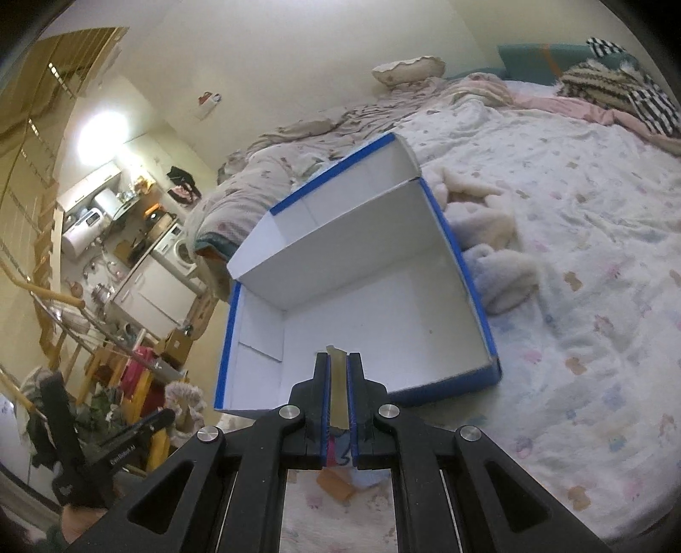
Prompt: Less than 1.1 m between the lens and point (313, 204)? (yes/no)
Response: Yes

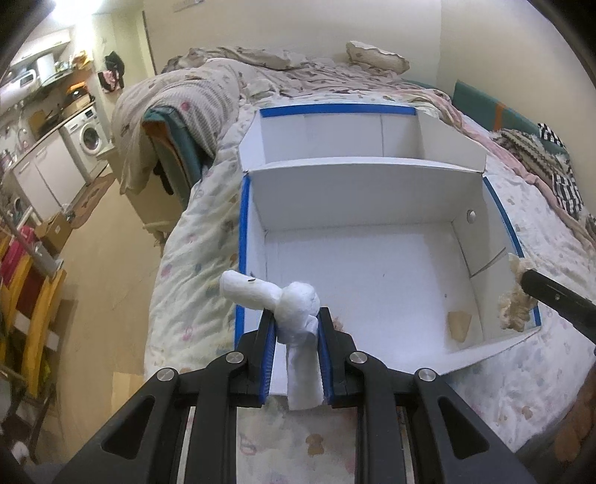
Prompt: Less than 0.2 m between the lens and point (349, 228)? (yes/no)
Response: No

